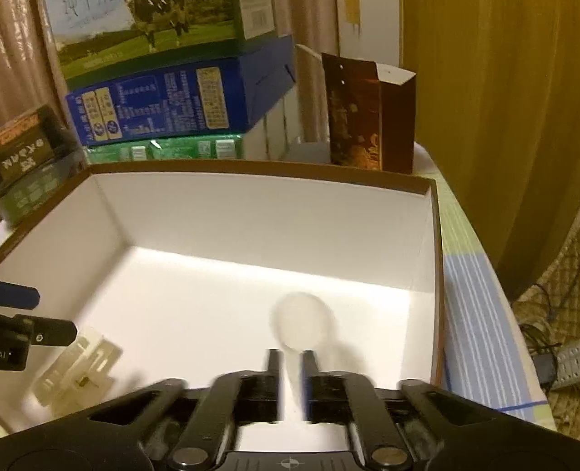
The depth of the spot at 191,318 is 29.8 cm.
Out of the spot at 549,301 and the spot at 327,287, closest to the camera is the spot at 327,287.
The camera depth at the spot at 25,419 is 21.1 cm.
Of the spot at 47,222 and the spot at 26,85, the shallower in depth is the spot at 47,222.
The estimated depth of the spot at 95,157 from the camera is 44.6 cm.
Going straight from the spot at 191,318 to the spot at 26,85 covers 165.2 cm.
